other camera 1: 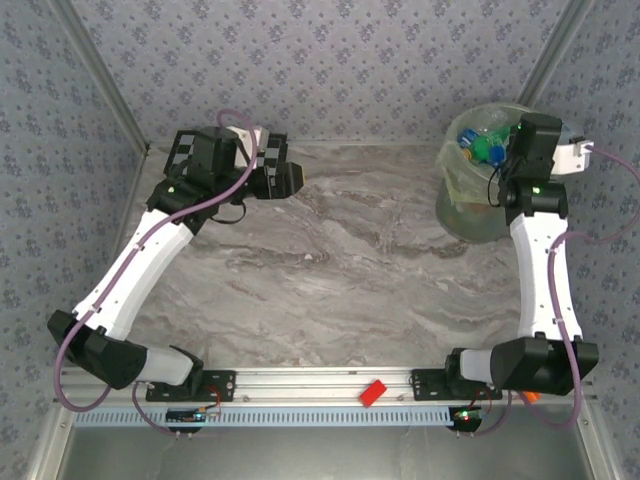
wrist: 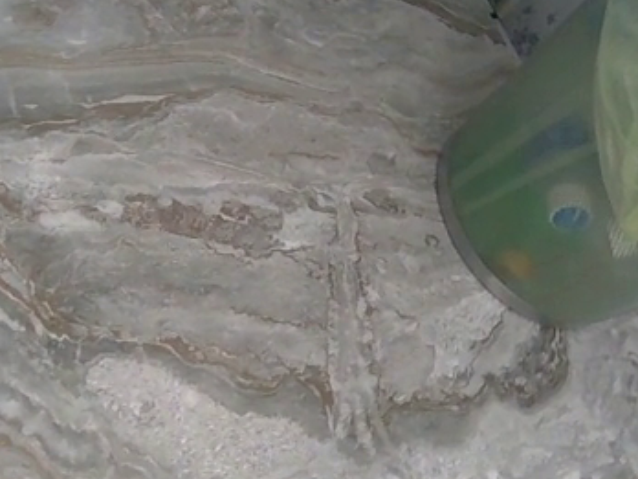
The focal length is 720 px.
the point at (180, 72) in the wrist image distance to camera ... 21.7 inches
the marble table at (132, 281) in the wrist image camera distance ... 17.9 inches
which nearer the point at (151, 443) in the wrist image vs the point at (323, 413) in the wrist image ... The point at (151, 443) in the wrist image
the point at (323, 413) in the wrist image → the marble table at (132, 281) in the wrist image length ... 6.1 inches
